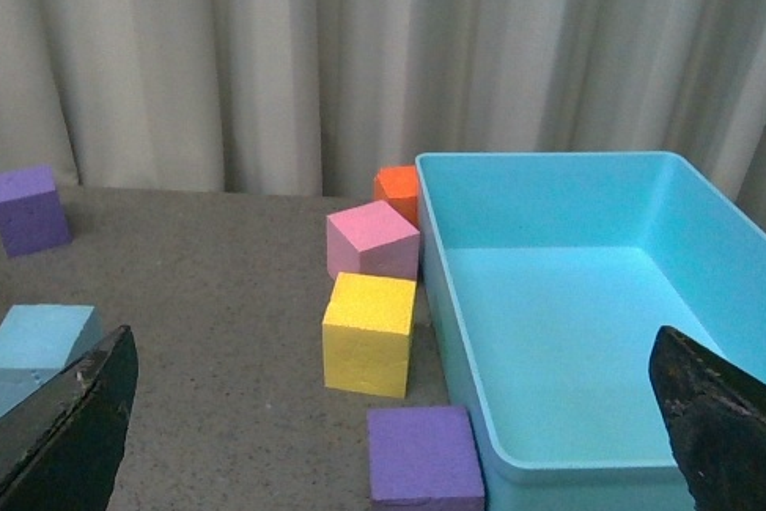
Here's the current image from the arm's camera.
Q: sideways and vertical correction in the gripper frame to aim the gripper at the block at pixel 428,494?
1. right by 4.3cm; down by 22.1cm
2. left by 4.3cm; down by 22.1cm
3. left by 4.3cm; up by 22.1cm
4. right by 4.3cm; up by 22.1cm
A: 1
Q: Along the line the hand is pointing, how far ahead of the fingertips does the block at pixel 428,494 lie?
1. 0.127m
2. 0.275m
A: 1
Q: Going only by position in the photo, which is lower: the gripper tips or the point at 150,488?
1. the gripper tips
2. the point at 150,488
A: 2
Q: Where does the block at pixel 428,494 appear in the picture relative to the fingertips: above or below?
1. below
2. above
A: 1
